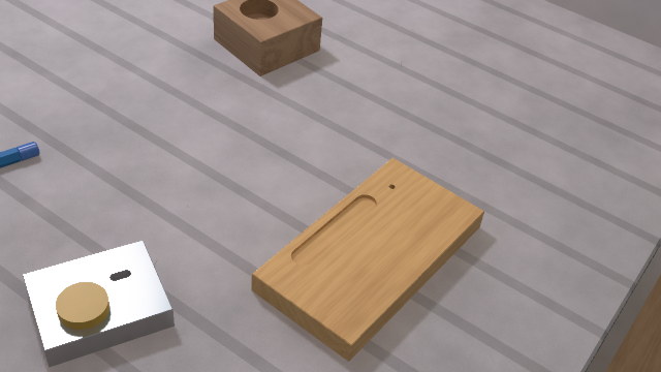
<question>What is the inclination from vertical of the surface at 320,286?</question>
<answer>approx. 90 degrees</answer>
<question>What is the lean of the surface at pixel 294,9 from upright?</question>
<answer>approx. 90 degrees</answer>
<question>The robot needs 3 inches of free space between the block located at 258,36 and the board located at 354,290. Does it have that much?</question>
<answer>yes</answer>
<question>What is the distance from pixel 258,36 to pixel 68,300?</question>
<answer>approx. 11 inches</answer>
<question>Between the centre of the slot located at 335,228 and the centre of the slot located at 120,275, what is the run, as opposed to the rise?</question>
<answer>approx. 6 inches</answer>
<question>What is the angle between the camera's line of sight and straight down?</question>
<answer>approx. 46 degrees</answer>
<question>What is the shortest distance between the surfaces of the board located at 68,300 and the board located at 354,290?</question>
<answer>approx. 2 inches</answer>
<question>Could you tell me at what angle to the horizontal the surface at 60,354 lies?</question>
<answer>approx. 90 degrees</answer>
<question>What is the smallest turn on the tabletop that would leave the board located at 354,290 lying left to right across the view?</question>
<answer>approx. 51 degrees</answer>
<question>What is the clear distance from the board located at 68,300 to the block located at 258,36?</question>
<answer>approx. 8 inches</answer>
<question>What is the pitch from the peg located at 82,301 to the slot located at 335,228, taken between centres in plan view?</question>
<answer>approx. 7 inches</answer>
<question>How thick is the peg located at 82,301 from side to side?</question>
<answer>approx. 1 inch</answer>
